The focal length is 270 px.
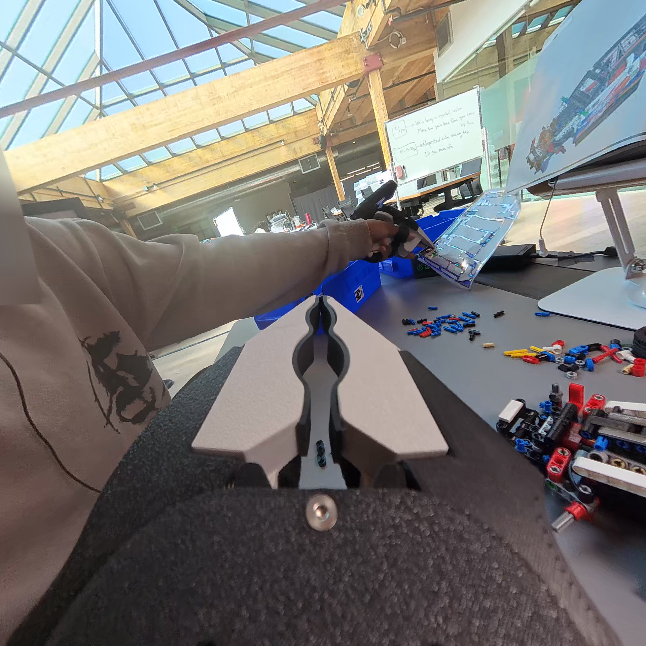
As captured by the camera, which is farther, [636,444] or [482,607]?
[636,444]

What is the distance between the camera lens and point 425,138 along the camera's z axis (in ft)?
8.934

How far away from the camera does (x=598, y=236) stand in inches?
88.16

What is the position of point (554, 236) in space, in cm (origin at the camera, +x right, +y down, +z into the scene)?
(220.6, -82.1, 257.8)

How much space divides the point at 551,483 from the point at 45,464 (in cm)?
39.0

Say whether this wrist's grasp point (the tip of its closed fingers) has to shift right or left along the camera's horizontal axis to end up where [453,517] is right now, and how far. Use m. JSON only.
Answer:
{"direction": "right", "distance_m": 0.024}

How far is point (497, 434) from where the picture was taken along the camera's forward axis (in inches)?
2.67

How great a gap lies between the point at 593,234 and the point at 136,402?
10.856ft

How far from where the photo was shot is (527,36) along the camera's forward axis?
3.741m

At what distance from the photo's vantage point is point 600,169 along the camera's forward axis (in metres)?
0.287

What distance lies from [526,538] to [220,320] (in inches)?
17.75

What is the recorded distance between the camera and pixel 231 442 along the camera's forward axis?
0.065 metres

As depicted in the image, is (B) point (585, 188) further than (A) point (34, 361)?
Yes

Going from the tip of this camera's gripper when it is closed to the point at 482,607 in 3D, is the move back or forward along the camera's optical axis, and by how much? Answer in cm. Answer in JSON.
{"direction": "back", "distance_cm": 11.3}

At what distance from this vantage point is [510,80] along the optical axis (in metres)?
4.008

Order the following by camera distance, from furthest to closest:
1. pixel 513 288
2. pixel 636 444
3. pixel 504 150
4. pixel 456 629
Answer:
pixel 504 150
pixel 513 288
pixel 636 444
pixel 456 629

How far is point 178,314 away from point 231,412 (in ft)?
1.276

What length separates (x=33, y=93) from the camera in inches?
172.22

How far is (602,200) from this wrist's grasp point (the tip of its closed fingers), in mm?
404

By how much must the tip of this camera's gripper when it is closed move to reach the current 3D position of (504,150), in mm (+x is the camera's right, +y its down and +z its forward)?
(3129, -2958, 4519)

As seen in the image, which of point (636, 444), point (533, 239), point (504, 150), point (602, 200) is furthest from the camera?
point (504, 150)

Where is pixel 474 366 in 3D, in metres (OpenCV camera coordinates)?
(0.182, 0.052, 0.324)

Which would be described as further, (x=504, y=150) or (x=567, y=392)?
(x=504, y=150)

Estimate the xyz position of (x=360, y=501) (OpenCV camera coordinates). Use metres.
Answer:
(0.007, 0.034, 0.051)

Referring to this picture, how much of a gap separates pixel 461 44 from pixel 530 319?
6.441m

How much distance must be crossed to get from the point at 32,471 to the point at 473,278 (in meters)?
0.646

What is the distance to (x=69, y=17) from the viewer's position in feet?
13.641
